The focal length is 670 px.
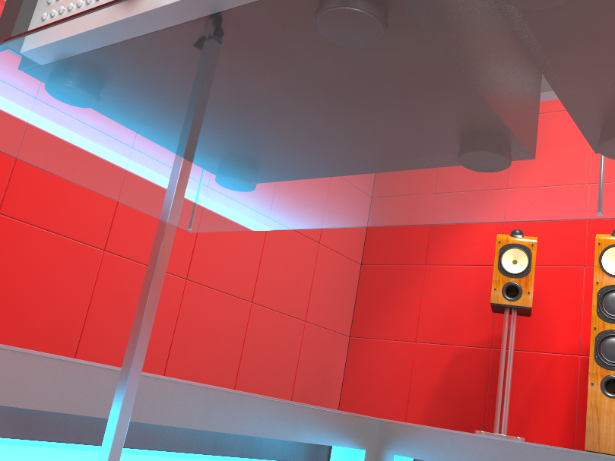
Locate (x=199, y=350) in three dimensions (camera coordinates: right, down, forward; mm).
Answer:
(-545, 607, 3458)

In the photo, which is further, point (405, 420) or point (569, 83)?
point (405, 420)

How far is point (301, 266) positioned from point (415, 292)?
0.78m

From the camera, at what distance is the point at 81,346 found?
2931mm

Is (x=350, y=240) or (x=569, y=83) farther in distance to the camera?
(x=350, y=240)

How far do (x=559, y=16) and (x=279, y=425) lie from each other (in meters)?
2.47

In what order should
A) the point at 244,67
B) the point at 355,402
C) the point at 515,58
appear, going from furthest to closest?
the point at 355,402
the point at 244,67
the point at 515,58

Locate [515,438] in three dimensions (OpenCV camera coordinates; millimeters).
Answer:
(972, 971, 3134)

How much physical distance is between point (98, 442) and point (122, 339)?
33.1 inches

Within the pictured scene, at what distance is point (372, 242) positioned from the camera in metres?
4.65

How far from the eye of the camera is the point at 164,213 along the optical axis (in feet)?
3.61

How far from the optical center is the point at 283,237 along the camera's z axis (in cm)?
400

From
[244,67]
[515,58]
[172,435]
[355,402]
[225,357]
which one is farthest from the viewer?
[355,402]

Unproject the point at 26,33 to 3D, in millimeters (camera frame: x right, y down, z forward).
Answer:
(-243, -171, 590)

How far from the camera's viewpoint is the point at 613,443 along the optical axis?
9.42ft

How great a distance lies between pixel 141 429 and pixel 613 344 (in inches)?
80.5

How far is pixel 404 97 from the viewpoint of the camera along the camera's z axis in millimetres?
573

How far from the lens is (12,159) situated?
2.70 metres

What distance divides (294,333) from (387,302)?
0.72 m

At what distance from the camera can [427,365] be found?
4108mm

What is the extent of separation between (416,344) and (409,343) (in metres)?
0.05

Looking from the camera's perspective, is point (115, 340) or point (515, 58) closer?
point (515, 58)

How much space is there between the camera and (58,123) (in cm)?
79
